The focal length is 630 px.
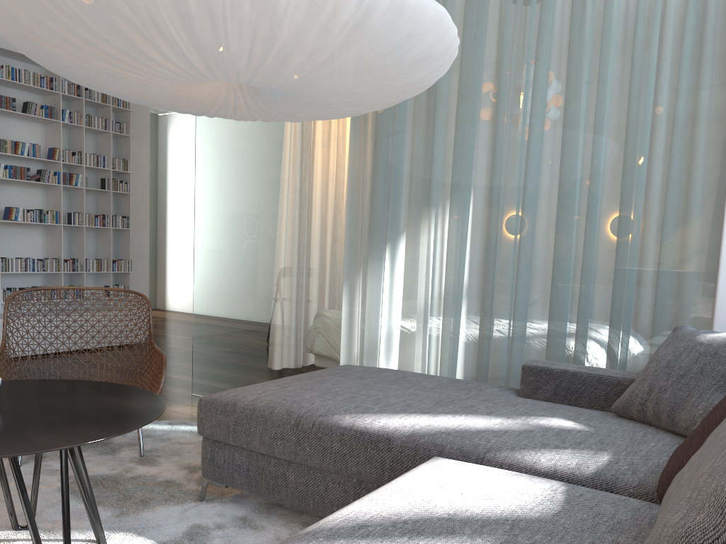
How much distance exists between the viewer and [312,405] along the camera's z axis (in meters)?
2.11

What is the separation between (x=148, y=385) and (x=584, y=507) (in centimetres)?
231

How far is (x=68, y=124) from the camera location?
536 centimetres

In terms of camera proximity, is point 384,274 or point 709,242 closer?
point 709,242

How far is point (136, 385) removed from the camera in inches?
125

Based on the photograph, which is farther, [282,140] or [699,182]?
[282,140]

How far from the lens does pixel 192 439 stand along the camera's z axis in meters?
3.02

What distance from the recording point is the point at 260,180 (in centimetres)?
364

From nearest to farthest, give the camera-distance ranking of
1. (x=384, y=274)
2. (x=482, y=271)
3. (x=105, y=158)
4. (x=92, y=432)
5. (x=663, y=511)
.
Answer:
(x=663, y=511) → (x=92, y=432) → (x=482, y=271) → (x=384, y=274) → (x=105, y=158)

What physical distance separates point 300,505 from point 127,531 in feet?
1.88

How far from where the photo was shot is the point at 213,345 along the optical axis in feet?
12.7

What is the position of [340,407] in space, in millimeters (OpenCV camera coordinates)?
(-75, 455, 2079)

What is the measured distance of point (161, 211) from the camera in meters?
9.09

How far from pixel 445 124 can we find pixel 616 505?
2.06m

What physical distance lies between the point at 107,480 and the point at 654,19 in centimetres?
280

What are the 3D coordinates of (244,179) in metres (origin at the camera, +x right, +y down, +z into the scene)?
(-0.69, -0.53, 3.71)

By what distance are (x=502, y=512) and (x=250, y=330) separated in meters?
2.63

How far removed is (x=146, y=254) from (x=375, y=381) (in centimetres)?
445

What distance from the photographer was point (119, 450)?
282cm

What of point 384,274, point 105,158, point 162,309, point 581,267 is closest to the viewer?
point 581,267

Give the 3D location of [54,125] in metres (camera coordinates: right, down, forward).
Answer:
(-2.57, -1.21, 5.34)

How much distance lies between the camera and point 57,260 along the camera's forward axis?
17.4ft

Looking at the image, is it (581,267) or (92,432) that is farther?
(581,267)
